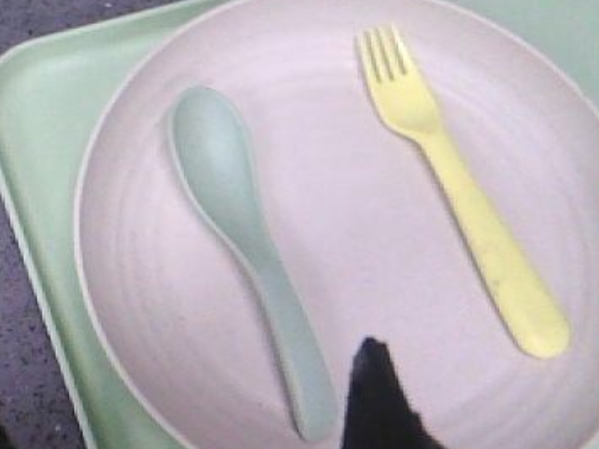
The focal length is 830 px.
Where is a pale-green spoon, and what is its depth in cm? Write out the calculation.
Position in the image: (248, 247)
Endpoints: (192, 90), (309, 441)
Size in the image = √((309 − 192)² + (441 − 90)²) = 370 px
True size ≈ 15.4 cm
Distance from the camera = focal length × true size ÷ size in the image = 830 × 15.4 ÷ 370 = 34.5 cm
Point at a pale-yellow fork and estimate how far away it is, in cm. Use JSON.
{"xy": [468, 223], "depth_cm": 34.8}
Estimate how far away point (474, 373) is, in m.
0.333
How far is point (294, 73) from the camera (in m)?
0.382
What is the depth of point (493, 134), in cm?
37.8
